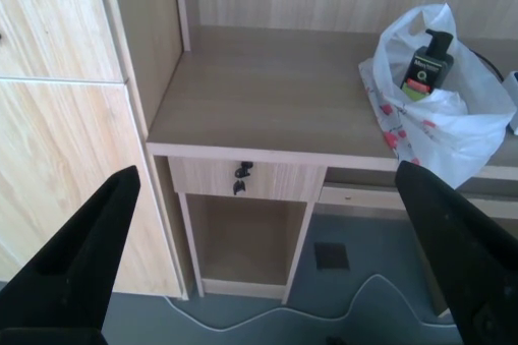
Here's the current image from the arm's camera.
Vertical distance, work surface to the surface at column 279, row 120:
0.0 cm
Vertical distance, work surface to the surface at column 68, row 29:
18.7 cm
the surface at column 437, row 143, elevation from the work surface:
5.7 cm
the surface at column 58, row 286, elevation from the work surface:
32.2 cm
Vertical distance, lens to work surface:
39.8 cm
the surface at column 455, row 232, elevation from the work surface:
32.0 cm
